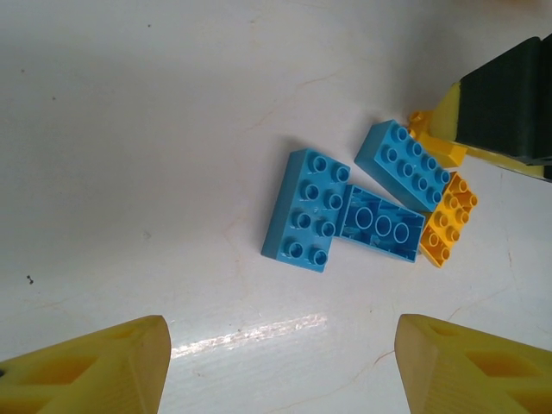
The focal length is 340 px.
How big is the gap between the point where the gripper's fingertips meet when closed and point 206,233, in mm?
96

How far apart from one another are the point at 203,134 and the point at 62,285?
0.097 metres

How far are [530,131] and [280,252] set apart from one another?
0.454ft

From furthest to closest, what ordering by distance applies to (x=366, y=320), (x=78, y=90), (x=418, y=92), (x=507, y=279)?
(x=507, y=279) → (x=418, y=92) → (x=366, y=320) → (x=78, y=90)

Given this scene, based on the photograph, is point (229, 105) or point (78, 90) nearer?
point (78, 90)

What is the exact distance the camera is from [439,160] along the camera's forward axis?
230mm

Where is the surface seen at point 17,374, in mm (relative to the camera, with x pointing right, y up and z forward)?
(-48, -32, 63)

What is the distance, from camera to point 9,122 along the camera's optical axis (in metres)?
0.140

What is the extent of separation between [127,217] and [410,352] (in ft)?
0.438

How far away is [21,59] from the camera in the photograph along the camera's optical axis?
0.142 metres

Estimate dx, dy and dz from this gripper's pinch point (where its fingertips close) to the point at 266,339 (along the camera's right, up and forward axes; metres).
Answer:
(-0.007, -0.042, 0.102)

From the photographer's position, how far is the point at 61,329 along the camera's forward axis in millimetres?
149

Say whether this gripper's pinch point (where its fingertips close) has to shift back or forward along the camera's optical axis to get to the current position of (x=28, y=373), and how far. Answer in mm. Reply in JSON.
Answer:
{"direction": "back", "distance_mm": 29}

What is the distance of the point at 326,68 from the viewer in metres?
0.213

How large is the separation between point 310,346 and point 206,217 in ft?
0.339

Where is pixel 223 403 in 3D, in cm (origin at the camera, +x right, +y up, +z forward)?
(-2.9, -10.7, 18.4)

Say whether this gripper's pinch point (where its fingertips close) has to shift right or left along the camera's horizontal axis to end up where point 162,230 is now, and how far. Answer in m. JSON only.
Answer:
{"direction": "left", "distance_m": 0.058}

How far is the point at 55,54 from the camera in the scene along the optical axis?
0.483 ft

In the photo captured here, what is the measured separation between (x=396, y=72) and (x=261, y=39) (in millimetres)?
105

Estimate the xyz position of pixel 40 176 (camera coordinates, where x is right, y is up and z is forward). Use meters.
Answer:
(-0.102, 0.013, 0.145)

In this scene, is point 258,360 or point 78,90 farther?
point 258,360

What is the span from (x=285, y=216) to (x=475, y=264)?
19.6 centimetres

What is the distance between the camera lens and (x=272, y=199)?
7.72 inches

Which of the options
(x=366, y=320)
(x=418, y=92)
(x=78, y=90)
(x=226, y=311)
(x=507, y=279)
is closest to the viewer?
(x=78, y=90)

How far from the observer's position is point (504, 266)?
0.301 m

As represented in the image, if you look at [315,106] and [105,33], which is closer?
[105,33]

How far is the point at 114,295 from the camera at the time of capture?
15.9 cm
